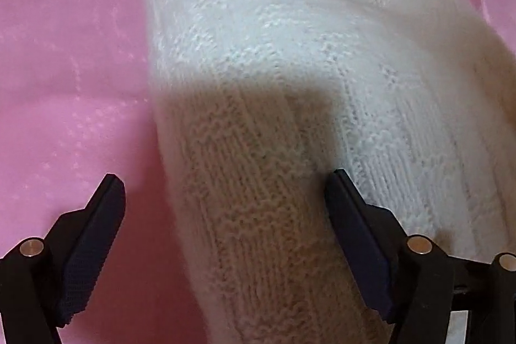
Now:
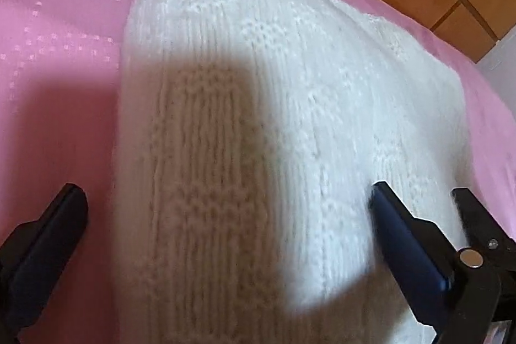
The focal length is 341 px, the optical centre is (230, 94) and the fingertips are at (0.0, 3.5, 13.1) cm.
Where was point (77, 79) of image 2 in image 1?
[130, 143]
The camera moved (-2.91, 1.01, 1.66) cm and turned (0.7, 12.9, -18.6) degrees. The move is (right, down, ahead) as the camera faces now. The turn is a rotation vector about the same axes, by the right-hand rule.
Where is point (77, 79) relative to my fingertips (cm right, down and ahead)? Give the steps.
In image 1: (130, 143)
Lens distortion: too large to triangulate
Depth: about 15.6 cm
Right of the camera: about -7.5 cm
Down from the camera: about -0.7 cm
Offset = (right, down, depth) - fingertips = (-7.5, -0.7, 15.6) - (0.0, 3.5, 13.1) = (-7.5, -4.2, 2.5) cm
Between the fingers? no
